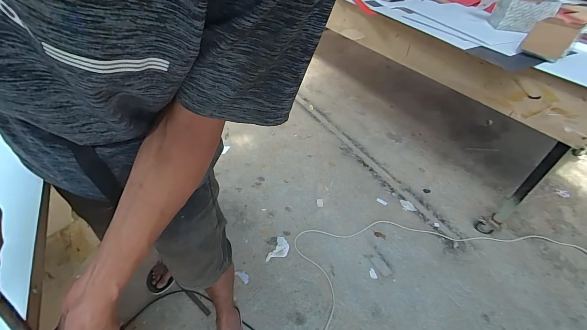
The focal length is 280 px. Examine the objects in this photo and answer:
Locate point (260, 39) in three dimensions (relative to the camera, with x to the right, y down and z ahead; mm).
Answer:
(-26, -102, 222)

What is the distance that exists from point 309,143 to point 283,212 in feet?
1.929

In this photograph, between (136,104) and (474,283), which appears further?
(474,283)

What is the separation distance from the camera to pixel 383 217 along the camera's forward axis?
4.506ft

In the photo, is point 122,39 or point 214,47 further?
point 214,47

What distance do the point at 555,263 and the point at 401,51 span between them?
1.155m

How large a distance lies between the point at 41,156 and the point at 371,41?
1403mm

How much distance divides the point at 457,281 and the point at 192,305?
42.42 inches

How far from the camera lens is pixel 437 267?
3.871 ft

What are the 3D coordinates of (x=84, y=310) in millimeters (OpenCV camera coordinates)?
(-246, 171, 323)

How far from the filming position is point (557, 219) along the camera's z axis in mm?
1402

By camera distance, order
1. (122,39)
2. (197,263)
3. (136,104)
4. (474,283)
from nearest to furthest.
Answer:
(122,39)
(136,104)
(197,263)
(474,283)

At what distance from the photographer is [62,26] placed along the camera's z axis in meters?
0.154

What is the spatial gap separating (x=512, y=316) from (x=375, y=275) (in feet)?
1.674

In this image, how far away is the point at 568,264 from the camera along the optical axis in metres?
1.183

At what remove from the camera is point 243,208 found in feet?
4.563

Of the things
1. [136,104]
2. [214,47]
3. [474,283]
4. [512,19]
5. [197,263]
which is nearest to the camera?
[214,47]

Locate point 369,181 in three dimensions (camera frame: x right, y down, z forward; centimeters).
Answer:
(43.1, 9.6, 157.1)

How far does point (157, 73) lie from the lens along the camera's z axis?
21.8 centimetres

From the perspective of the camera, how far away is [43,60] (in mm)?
201

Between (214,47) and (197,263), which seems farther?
(197,263)

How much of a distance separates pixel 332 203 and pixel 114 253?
119.5cm

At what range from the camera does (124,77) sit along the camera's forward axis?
20.1 centimetres
